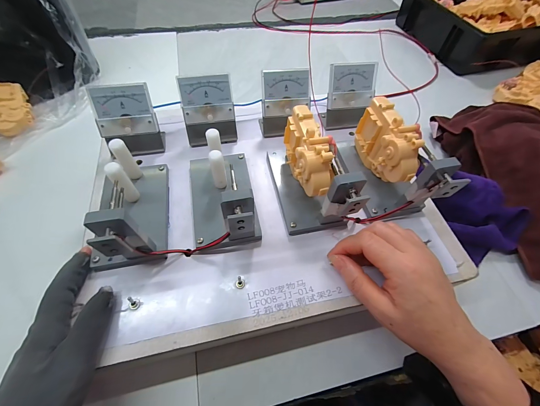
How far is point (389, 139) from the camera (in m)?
0.268
